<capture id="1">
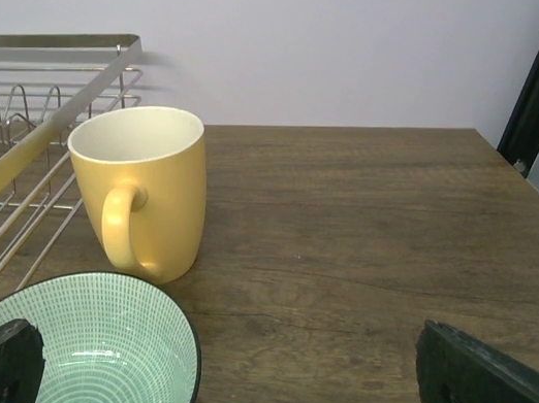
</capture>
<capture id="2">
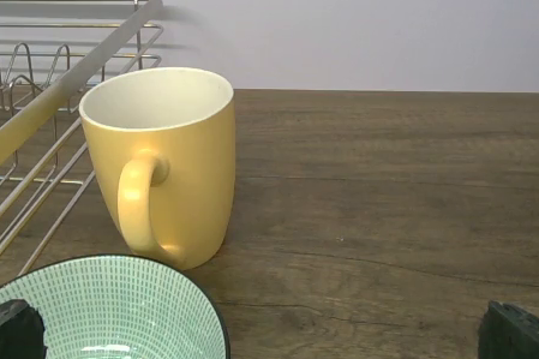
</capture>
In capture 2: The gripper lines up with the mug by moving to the left.
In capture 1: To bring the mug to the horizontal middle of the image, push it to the right.
